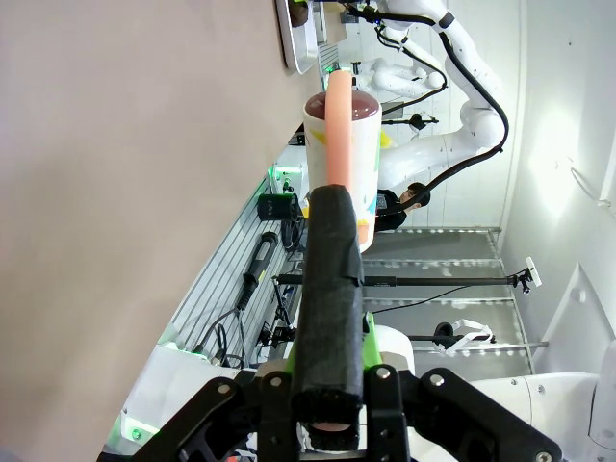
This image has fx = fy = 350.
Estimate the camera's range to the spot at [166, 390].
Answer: 44.4 centimeters
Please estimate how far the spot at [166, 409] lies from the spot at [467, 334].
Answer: 152.2 centimeters
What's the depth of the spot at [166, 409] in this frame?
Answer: 43.1 centimeters
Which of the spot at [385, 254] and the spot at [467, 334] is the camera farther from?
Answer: The spot at [385, 254]
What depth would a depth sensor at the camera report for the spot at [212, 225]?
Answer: 43.2 centimeters
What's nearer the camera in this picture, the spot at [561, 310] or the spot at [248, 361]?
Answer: The spot at [248, 361]
